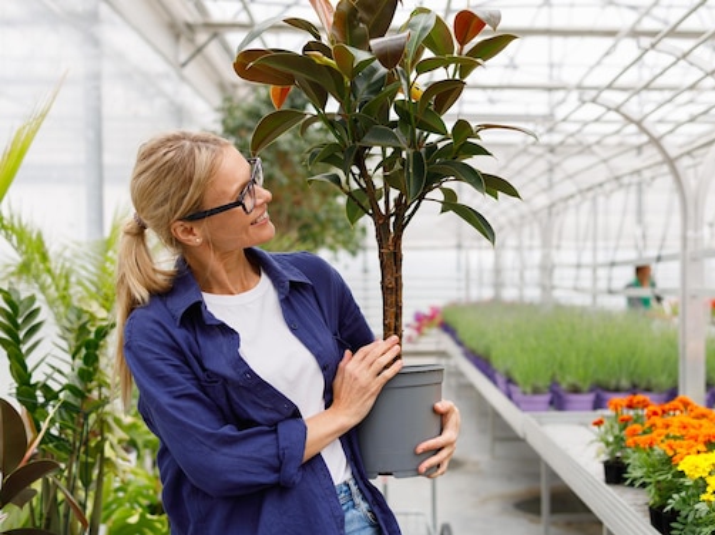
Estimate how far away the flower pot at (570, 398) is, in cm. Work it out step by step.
Endpoints: (550, 393), (595, 403)
True size ≈ 22.9 cm
Size in the image = √((595 − 550)² + (403 − 393)²) = 46 px
Focal length ≈ 830 px
Distance from the camera = focal length × true size / size in the image = 830 × 22.9 / 46 = 413.2 cm
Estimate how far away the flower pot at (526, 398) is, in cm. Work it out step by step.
Endpoints: (508, 394), (550, 404)
True size ≈ 21.9 cm
Size in the image = √((550 − 508)² + (404 − 394)²) = 43 px
Distance from the camera = focal length × true size / size in the image = 830 × 21.9 / 43 = 422.7 cm
